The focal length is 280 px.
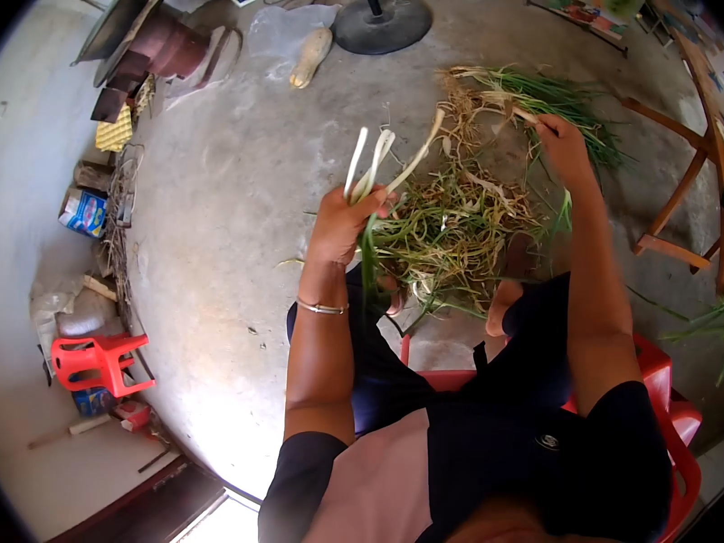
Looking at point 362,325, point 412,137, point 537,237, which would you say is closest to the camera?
point 362,325

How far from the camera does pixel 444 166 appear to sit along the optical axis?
2.490 feet

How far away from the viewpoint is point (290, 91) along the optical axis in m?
0.887

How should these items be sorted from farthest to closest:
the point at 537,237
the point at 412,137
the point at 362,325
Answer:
the point at 412,137
the point at 537,237
the point at 362,325

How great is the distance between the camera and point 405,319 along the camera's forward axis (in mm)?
843

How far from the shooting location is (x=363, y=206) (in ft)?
1.007

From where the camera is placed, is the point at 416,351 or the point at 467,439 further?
the point at 416,351

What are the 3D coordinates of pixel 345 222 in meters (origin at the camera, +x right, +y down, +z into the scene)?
(-0.018, -0.053, 0.300)

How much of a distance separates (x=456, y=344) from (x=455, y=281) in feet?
0.673

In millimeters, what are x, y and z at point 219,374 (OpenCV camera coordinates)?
(-654, 471, 1089)

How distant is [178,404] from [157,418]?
492mm

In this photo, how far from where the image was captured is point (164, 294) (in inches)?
45.25

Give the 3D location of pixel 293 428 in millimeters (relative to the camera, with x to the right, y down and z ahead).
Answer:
(-89, 202, 310)

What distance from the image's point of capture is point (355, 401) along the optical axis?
1.351 ft

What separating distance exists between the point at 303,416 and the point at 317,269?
190mm

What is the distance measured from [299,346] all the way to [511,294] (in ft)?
1.950

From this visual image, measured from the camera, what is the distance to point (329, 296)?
0.322 meters

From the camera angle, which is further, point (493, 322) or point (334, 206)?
point (493, 322)

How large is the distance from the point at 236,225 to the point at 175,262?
1.384 ft

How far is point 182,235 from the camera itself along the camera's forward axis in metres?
1.070

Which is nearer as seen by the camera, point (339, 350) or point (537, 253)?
point (339, 350)

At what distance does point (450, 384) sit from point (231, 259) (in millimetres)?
891

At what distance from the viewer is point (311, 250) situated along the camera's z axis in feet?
1.021
